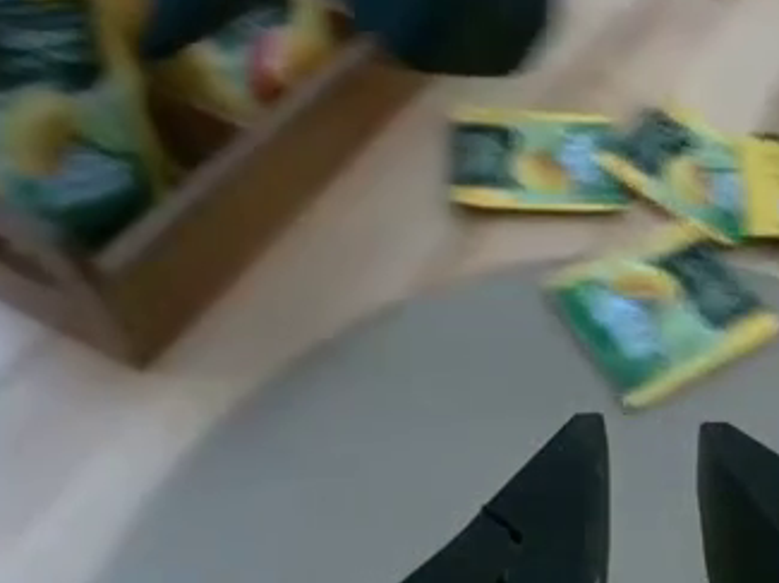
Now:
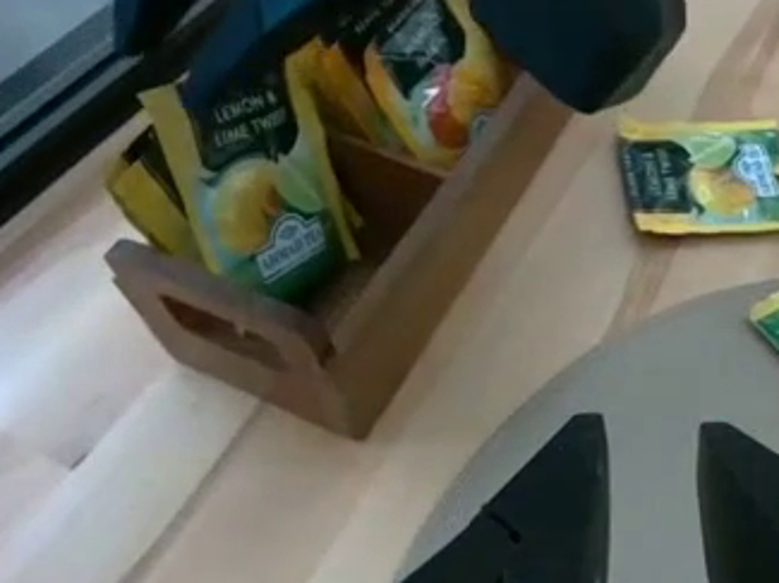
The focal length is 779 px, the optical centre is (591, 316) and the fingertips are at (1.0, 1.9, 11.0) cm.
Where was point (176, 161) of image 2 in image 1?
out of view
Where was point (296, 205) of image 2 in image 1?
[96, 142]
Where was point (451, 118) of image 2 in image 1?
[271, 80]
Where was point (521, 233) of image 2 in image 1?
[339, 197]
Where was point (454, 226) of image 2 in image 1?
[252, 173]
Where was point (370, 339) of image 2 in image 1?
[149, 268]
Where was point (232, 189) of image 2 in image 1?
[20, 115]
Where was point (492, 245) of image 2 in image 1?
[305, 205]
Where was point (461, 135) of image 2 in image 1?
[277, 95]
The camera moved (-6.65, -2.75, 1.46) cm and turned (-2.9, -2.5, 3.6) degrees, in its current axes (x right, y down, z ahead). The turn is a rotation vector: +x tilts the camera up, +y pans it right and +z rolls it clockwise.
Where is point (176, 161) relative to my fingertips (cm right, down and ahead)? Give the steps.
Match in image 1: out of view, so can't triangulate
Depth ≈ 22.0 cm
Right of the camera = (x - centre x) × depth / focal length = (176 - 591) × 22.0 / 779 = -11.7 cm
Down from the camera = (y - centre y) × depth / focal length = (161 - 316) × 22.0 / 779 = -4.4 cm
Offset = (right, down, depth) - fingertips = (-11.7, -4.4, 22.0) - (1.0, 1.9, 11.0) = (-12.7, -6.3, 11.0) cm
Would closing now pinch that exact spot? no
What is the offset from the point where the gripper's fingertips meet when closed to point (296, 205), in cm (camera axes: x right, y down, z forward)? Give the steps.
Match in image 1: (96, 142)
Lens distortion: small
Without the rotation = (96, 142) rotated by (2.9, 2.5, -3.6) degrees = (126, 135)
Parallax in x = 126 - 296 = -170 px
Pixels from centre = 126 - 591 = -465 px
Depth = (focal length × move right - pixels from centre × move ahead) / parallax = (779 × (-6.65) - (-465) × 1.46) / (-170) = (-5180.35 - (-678.9)) / (-170) = -4501.45 / (-170) = 26.5 cm
Right of the camera = (x - centre x) × depth / focal length = (296 - 591) × 26.5 / 779 = -10.0 cm
Down from the camera = (y - centre y) × depth / focal length = (205 - 316) × 26.5 / 779 = -3.8 cm
Offset = (right, down, depth) - fingertips = (-10.0, -3.8, 26.5) - (1.0, 1.9, 11.0) = (-11.0, -5.7, 15.5) cm
Would closing now pinch that exact spot? no
